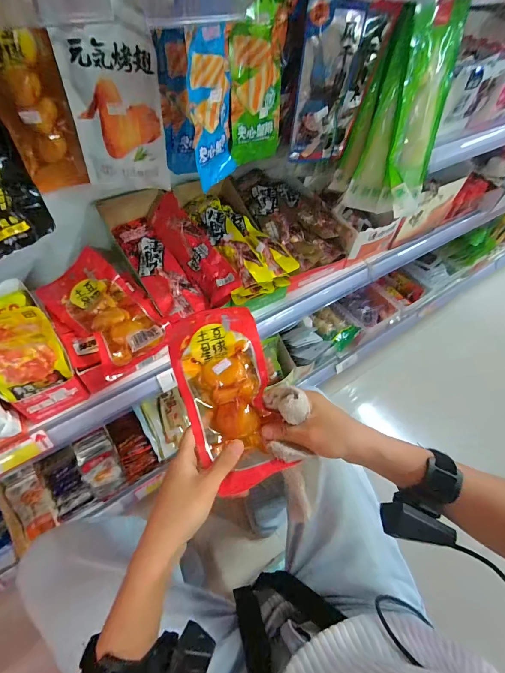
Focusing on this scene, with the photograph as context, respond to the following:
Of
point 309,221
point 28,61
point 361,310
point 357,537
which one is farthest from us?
point 361,310

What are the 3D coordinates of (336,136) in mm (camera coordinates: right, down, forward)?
(130, -311, 499)

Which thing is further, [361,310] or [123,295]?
[361,310]

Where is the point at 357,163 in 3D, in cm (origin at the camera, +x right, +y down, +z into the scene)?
(17.3, -28.3, 52.5)

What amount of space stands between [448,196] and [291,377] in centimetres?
55.5

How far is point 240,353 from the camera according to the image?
0.392 metres

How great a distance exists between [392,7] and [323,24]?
0.299 ft

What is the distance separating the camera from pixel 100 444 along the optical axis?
0.687 metres

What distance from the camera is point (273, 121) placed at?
0.467 meters

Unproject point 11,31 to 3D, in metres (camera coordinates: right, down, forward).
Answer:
(-0.267, -0.338, 0.354)

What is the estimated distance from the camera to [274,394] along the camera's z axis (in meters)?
0.341

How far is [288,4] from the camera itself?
38.5cm

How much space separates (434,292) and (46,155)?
1.069 m

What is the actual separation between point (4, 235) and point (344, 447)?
417mm

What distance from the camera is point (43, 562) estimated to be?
437 mm

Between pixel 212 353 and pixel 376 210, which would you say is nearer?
pixel 212 353

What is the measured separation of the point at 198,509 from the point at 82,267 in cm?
42.8

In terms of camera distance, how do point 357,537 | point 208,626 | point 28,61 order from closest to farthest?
point 28,61
point 208,626
point 357,537

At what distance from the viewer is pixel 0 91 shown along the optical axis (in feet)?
1.238

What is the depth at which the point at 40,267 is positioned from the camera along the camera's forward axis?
602 mm

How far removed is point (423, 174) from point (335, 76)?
20.9 cm

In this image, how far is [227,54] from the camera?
0.372 meters

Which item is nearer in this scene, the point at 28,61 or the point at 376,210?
the point at 28,61
